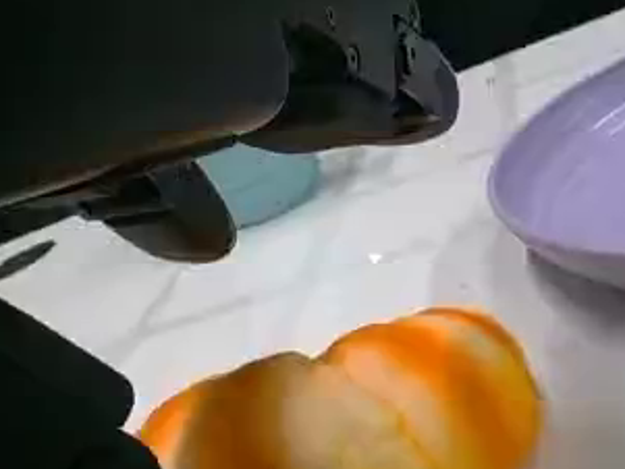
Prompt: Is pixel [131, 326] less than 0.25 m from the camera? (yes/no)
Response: No

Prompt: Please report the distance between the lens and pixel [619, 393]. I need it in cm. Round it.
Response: 19 cm

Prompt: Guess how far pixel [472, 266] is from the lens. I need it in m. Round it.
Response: 0.29 m

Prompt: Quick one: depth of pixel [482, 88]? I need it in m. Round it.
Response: 0.49 m

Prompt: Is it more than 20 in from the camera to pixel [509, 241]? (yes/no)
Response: No

